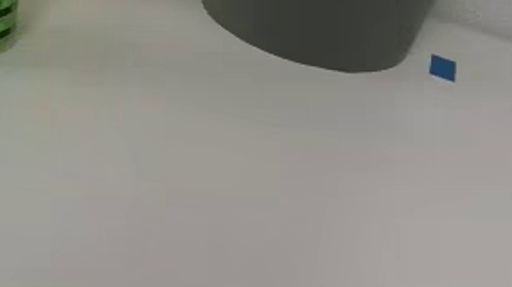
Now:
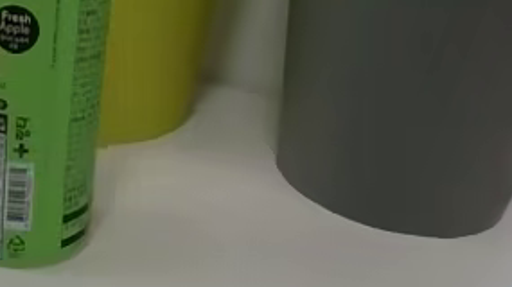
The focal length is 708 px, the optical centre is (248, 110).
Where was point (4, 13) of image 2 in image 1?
out of view
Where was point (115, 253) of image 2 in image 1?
[37, 57]
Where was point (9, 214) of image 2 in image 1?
out of view
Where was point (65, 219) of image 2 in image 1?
out of view
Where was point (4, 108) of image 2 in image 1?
out of view
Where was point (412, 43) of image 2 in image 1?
out of view
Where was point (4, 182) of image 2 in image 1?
out of view
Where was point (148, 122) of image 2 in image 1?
out of view
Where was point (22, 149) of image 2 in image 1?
out of view
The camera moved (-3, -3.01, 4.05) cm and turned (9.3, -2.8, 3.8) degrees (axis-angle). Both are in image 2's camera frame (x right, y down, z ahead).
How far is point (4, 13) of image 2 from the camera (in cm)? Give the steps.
Match in image 1: out of view, so can't triangulate
Estimated depth ≈ 27.5 cm
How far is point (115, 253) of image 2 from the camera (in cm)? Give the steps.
Match in image 1: (37, 57)
Lens distortion: small
Corrected for the turn = (37, 57) rotated by (-9.3, 2.8, -3.8) degrees = (75, 185)
Shift in y = 185 − 253 = -68 px
Pixels from centre = 185 − 110 = 75 px
Depth = (focal length × move down − pixels from centre × move ahead) / shift = (708 × (-3.01) − 75 × 4.05) / (-68) = (-2131.08 − 303.75) / (-68) = -2434.83 / (-68) = 35.8 cm
